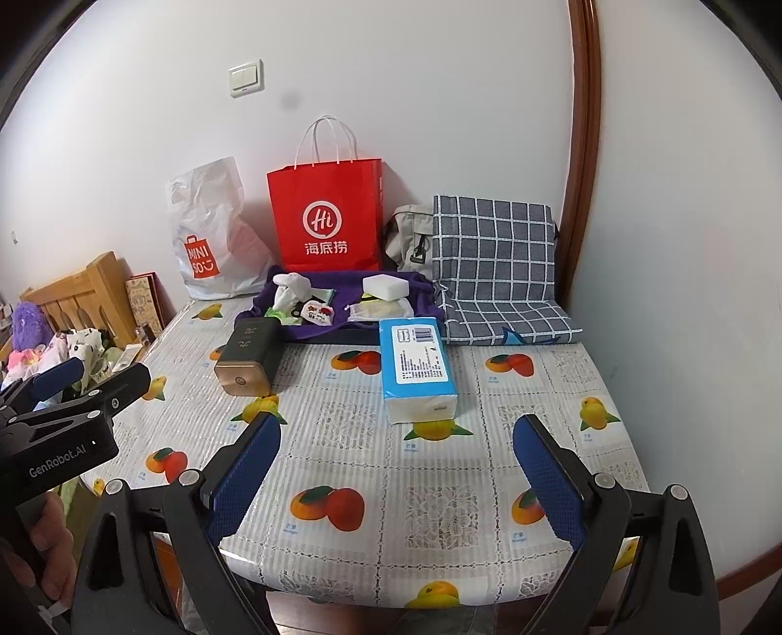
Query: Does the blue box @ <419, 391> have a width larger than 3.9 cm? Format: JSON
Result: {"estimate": true}
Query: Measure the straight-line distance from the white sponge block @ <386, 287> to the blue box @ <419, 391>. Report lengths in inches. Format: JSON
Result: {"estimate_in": 9.2}
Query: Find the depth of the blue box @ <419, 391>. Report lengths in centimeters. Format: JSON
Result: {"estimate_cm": 35.3}
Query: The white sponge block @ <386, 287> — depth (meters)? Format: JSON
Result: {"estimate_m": 0.529}
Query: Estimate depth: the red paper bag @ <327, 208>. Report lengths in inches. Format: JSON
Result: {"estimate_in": 22.6}
